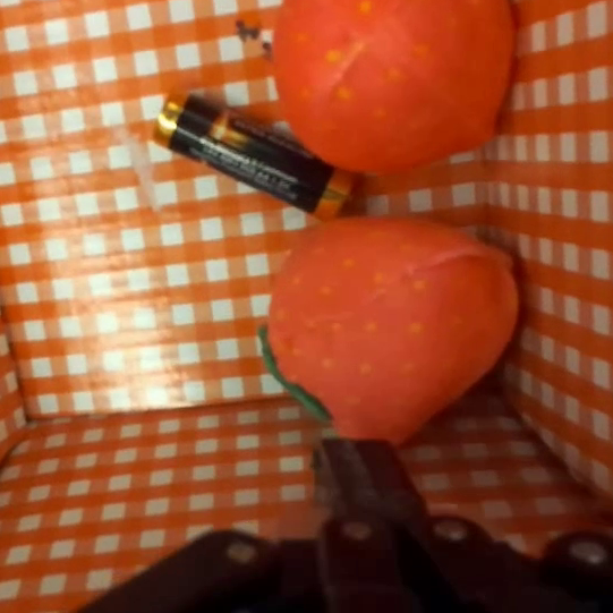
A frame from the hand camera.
The camera is separated from the cylindrical black-and-gold battery by 20 centimetres.
Physically, the cylindrical black-and-gold battery is about 5 centimetres in length.
In this image, the depth of the toy at (393, 44) is roughly 17 centimetres.
Straight-line distance, the toy at (393, 44) to the cylindrical black-and-gold battery at (207, 133): 5 centimetres.
